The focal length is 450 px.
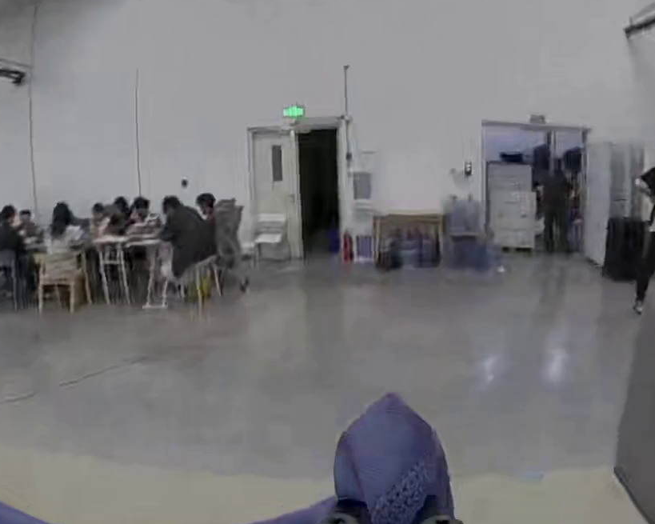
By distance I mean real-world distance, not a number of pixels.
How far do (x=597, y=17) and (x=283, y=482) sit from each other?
7.719 metres

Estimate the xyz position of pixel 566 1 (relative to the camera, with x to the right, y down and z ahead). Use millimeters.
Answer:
(3555, -4191, 5712)

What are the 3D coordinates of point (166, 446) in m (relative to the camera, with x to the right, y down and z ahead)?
(-0.895, 0.970, 2.246)

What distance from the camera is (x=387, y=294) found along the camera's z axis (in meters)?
4.976

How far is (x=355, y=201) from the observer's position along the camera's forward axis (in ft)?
21.734

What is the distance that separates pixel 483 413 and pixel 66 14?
29.776ft

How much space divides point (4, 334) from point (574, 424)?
5.384 m

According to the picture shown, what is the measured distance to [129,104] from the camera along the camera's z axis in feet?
22.850

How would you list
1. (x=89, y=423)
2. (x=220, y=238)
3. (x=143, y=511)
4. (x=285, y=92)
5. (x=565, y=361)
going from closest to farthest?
1. (x=143, y=511)
2. (x=89, y=423)
3. (x=565, y=361)
4. (x=220, y=238)
5. (x=285, y=92)

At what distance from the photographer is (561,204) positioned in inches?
252.37

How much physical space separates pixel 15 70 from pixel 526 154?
9.061 metres

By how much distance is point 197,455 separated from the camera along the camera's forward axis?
215.9 centimetres

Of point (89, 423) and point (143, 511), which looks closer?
point (143, 511)

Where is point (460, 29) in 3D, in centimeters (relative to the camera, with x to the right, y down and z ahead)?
(188.1, -353.6, 608.5)

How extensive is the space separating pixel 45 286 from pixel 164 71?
3803mm

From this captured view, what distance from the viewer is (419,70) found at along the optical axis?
20.671 ft

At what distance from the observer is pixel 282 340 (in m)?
3.769

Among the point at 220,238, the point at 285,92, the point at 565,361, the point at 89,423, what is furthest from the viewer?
the point at 285,92

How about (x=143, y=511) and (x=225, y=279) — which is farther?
(x=225, y=279)

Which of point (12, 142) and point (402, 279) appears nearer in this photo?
point (402, 279)

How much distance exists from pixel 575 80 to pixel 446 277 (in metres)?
3.793

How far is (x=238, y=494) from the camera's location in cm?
102.6

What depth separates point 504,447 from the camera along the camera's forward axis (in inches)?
81.11
